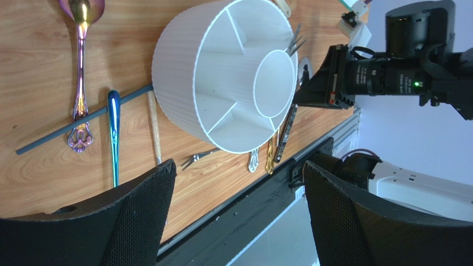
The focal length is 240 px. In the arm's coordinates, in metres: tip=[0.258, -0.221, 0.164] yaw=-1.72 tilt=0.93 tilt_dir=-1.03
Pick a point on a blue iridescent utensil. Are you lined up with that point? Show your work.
Blue iridescent utensil: pixel (114, 133)
Spot straight below the gripper: (131, 117)
Gap right in the picture ≈ -0.024 m
Gap up in the picture ≈ -0.009 m
Picture right, in the arm's axes = (cos(yaw), sin(yaw)) = (cos(-1.72), sin(-1.72)) = (-0.149, -0.989)
Picture up, in the arm's axes = (-sin(yaw), cos(yaw)) = (0.989, -0.149)
Move = gap right × picture right + gap up × picture up = -0.024 × (-0.149, -0.989) + (-0.009) × (0.989, -0.149) = (-0.005, 0.025) m
Goal = tip + move = (0.258, -0.221) + (-0.005, 0.025) = (0.253, -0.196) m
Length of the move = √((-0.005)² + 0.025²) = 0.025 m
Lined up (within 0.02 m)? 0.025 ≥ 0.02, so no
